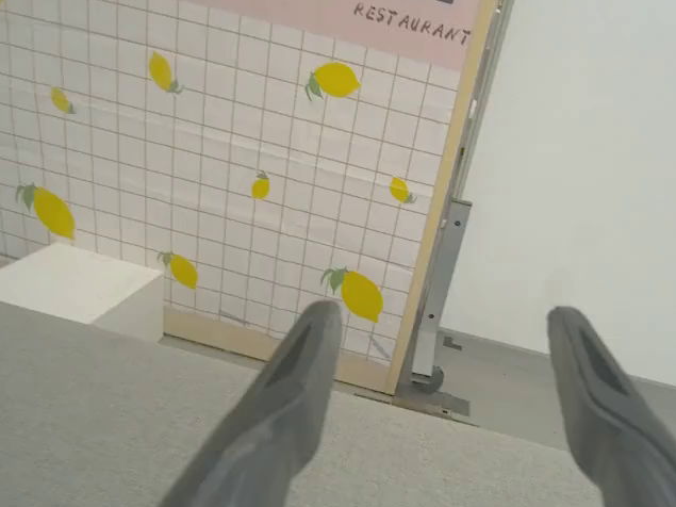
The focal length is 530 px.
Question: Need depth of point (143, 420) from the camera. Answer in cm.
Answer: It's roughly 40.4 centimeters from the lens.

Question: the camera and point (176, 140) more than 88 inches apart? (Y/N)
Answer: N.

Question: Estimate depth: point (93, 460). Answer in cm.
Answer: About 36.5 centimeters from the camera.

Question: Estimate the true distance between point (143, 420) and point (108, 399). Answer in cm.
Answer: About 3.5 centimeters.

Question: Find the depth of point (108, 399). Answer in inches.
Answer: I'd estimate 16.5 inches.

